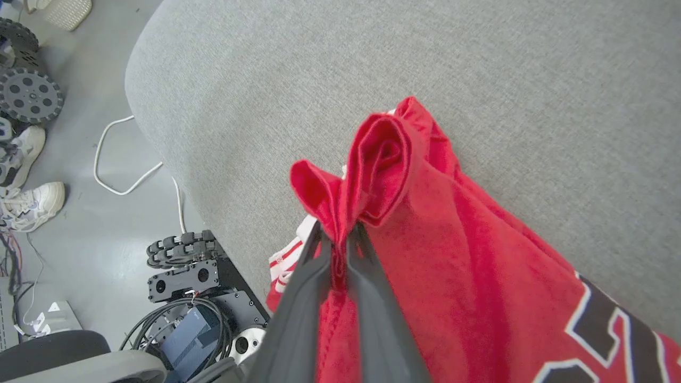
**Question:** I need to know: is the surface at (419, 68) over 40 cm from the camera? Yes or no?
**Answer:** no

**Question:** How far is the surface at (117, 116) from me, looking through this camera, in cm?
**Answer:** around 93.9 cm

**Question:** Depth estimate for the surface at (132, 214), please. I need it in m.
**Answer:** around 0.838 m

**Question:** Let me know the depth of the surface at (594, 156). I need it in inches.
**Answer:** around 5.8 in

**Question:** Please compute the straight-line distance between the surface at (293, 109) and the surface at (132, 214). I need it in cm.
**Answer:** around 89.6 cm

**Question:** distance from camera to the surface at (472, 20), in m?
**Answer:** around 0.183 m

